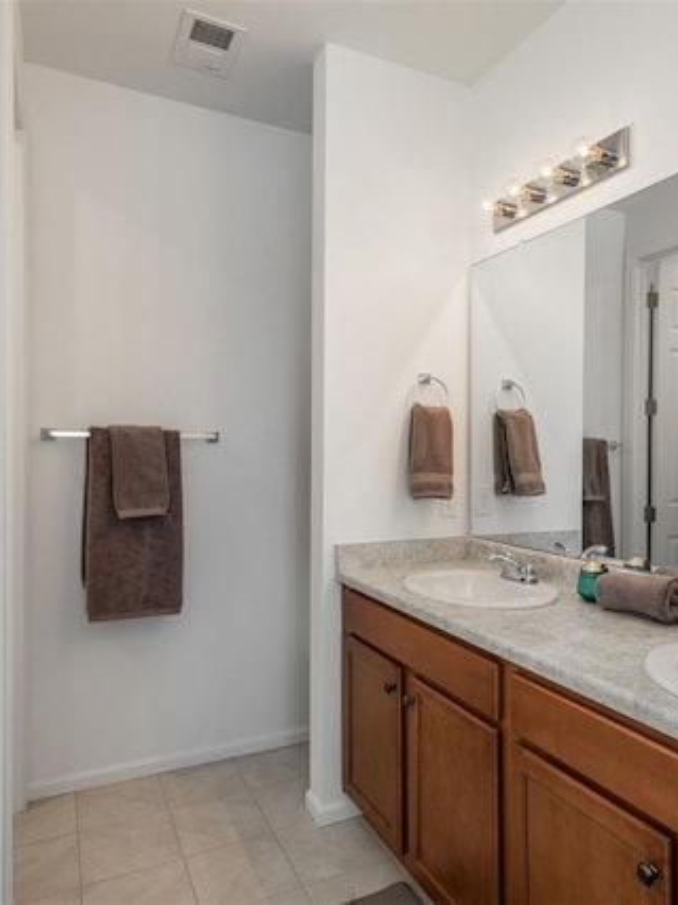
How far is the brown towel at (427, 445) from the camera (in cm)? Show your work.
Edges: (430, 405), (430, 499)
Actual size ~ 32.9 cm
Size in pixels = 499 - 405 = 94 px
Focal length ~ 630 px
Depth = focal length * actual size / size in pixels = 630 * 32.9 / 94 = 220.5 cm
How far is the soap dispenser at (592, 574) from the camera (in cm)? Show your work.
Edges: (599, 544), (586, 602)
Actual size ~ 16.0 cm
Size in pixels = sqrt((599 - 586)**2 + (602 - 544)**2) = 59 px
Depth = focal length * actual size / size in pixels = 630 * 16.0 / 59 = 170.8 cm
